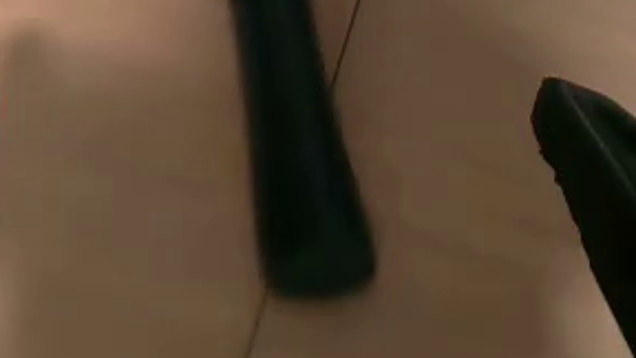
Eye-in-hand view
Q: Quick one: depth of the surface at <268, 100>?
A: 0.135 m.
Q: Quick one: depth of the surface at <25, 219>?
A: 0.135 m.
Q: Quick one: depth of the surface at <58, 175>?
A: 0.138 m.
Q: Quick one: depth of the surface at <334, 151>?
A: 0.138 m.
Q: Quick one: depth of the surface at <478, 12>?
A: 0.159 m.
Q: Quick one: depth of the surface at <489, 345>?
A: 0.143 m.
